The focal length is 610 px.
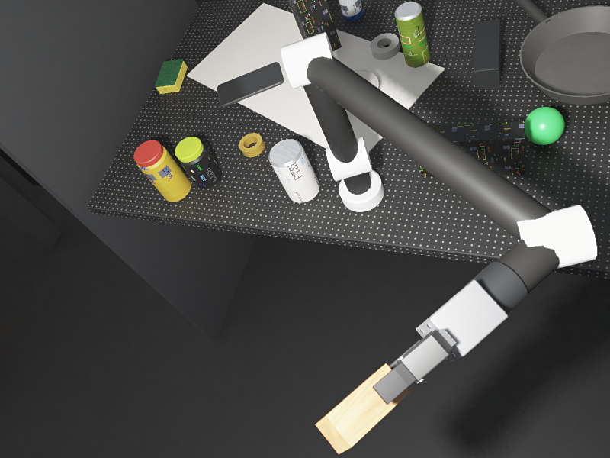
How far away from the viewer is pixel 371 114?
2.597ft

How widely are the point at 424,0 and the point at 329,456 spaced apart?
3.977ft

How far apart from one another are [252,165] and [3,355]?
1516 mm

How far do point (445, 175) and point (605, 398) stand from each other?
3.728ft

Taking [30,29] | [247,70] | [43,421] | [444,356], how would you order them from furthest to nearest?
[43,421] > [247,70] > [30,29] > [444,356]

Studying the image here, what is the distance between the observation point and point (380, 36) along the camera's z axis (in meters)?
1.36

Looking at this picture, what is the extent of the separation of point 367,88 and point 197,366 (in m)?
1.40

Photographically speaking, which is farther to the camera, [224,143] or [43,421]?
[43,421]

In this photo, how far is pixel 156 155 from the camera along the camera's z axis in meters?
1.20

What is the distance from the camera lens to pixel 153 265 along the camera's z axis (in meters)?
1.68

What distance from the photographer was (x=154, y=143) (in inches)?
48.06

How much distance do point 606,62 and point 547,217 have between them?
0.65 m

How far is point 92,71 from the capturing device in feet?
4.61

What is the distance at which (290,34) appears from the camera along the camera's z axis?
1494 mm

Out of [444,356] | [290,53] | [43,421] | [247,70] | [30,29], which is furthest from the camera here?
[43,421]

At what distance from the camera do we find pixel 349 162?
1047 mm

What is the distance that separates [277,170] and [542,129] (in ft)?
1.55

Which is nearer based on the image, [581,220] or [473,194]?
[581,220]

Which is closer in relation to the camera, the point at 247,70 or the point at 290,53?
the point at 290,53

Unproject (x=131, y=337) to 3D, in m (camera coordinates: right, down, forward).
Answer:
(-0.604, 0.379, 2.122)

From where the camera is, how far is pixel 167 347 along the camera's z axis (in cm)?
205.3

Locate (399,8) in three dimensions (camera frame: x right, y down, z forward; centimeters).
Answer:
(18.8, -44.0, 121.4)

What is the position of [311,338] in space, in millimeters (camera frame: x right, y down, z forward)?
(20, 343, 1906)
